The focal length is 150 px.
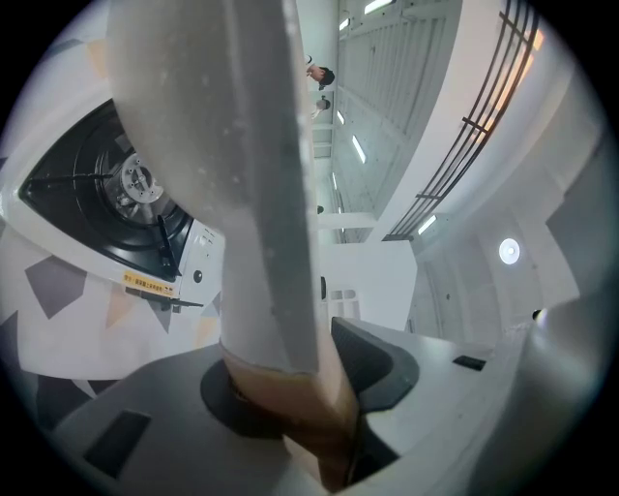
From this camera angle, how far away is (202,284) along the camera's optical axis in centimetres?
23.5

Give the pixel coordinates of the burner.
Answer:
[126,184]

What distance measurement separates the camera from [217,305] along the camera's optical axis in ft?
1.203

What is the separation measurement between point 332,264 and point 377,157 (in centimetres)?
247.4

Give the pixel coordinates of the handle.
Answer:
(295, 412)

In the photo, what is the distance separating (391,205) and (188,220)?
283.4 centimetres

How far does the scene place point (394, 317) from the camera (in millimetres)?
2688

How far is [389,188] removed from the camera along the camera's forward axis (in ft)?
7.357

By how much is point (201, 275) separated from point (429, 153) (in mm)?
2464

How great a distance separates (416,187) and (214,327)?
2814 millimetres

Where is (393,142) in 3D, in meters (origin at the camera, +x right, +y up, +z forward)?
(1.392, 1.761, 1.931)

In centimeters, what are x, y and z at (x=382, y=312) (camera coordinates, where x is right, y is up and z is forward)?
(152.5, -134.4, 273.5)

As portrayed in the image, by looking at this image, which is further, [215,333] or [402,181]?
[402,181]

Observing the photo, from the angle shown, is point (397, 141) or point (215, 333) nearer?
point (215, 333)

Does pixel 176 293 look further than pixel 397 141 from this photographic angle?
No

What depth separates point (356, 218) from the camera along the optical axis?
2876mm

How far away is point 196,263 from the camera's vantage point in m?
0.224

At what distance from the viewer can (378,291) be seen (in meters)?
2.931

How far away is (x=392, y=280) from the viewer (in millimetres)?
3037
